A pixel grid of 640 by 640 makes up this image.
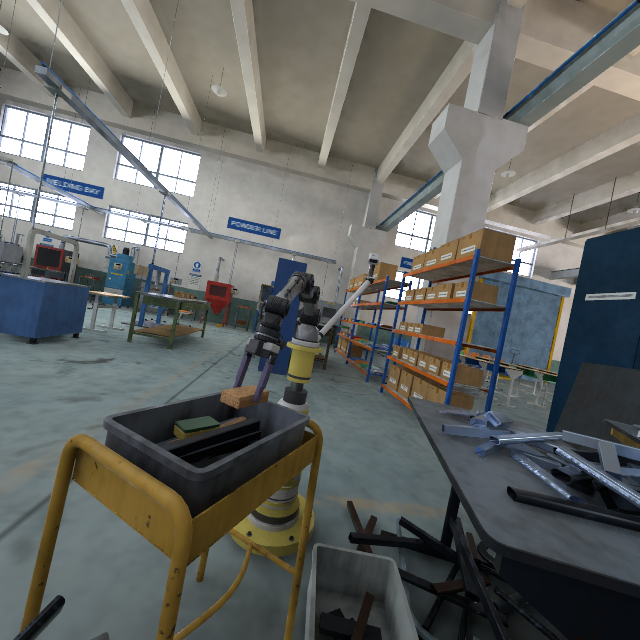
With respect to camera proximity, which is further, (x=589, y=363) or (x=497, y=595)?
(x=589, y=363)

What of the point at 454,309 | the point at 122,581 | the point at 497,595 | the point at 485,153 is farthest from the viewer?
the point at 485,153

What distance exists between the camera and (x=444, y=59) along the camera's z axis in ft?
20.613

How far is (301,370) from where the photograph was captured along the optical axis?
52.99 inches

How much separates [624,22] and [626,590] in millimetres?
5761

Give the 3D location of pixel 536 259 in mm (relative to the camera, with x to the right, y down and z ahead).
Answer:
(9480, -2649, 12593)

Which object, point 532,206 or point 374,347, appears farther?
point 532,206

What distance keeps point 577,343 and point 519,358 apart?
11.717 meters

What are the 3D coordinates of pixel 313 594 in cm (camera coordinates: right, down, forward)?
(-2.0, 86.1, 90.2)

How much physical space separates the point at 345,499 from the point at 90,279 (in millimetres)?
12367

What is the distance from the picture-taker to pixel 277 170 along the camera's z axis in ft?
36.284

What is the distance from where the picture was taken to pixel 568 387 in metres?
2.779

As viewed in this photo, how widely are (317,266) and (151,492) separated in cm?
1119.8

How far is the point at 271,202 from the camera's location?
11078mm

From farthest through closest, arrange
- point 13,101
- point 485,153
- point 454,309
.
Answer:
point 13,101
point 485,153
point 454,309

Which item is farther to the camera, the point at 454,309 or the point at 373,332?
the point at 373,332

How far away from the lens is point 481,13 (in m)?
4.618

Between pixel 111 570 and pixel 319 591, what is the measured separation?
2.482 ft

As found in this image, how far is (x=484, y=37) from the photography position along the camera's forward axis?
4.844m

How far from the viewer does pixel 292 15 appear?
5.978 metres

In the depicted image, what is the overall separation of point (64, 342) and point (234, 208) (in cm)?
831.7

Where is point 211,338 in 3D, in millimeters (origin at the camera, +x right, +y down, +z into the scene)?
(-2604, 444, 6901)

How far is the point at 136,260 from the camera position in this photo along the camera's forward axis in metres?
10.551
